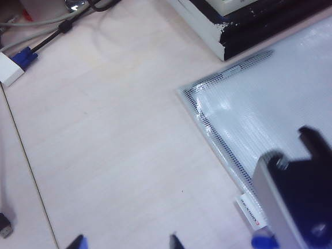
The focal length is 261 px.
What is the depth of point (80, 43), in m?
0.459
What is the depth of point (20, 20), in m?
0.501
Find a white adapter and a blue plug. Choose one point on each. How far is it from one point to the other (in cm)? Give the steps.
White adapter: pixel (5, 68), depth ~ 43.5 cm
Blue plug: pixel (25, 57), depth ~ 44.4 cm
Offset in the image plane ~ 3.6 cm
Depth offset = 44.4 - 43.5 = 0.9 cm
Distance = sqrt(offset in the image plane**2 + depth offset**2) = sqrt(3.6**2 + 0.9**2) = 3.7 cm
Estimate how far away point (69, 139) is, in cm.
37.5
